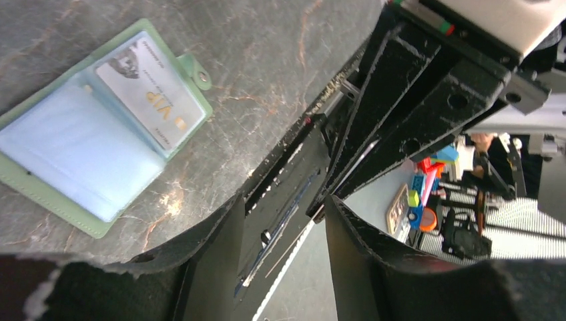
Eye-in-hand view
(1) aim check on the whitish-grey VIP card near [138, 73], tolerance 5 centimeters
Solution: No
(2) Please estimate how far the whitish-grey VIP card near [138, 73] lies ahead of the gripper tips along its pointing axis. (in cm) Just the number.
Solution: 12.8
